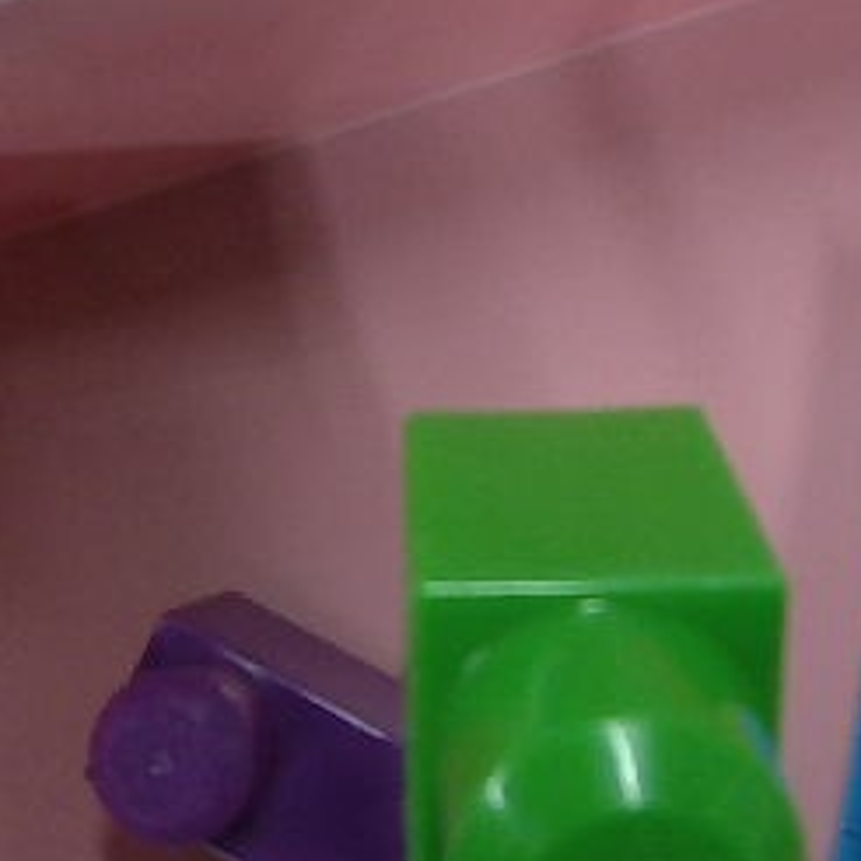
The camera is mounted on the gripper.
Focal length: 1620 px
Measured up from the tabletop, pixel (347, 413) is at 0 mm.
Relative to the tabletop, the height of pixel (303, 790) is 42 mm.
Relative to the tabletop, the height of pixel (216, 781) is 58 mm.
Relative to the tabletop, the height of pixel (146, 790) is 61 mm.
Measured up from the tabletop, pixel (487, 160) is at 0 mm.
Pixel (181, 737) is 60 mm above the tabletop.
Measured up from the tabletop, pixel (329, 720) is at 43 mm.
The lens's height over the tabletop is 308 mm.
